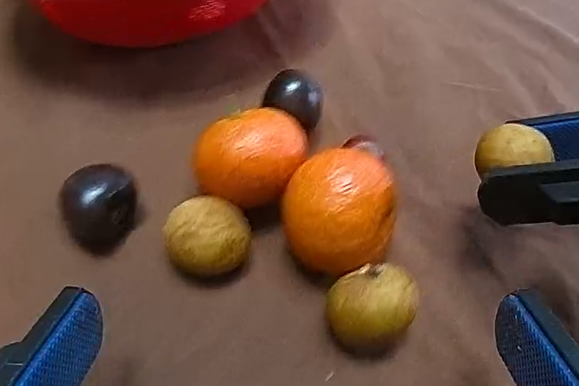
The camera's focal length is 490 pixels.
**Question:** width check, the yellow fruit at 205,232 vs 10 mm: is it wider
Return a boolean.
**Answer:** true

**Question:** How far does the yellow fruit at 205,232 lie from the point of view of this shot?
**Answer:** 14.6 cm

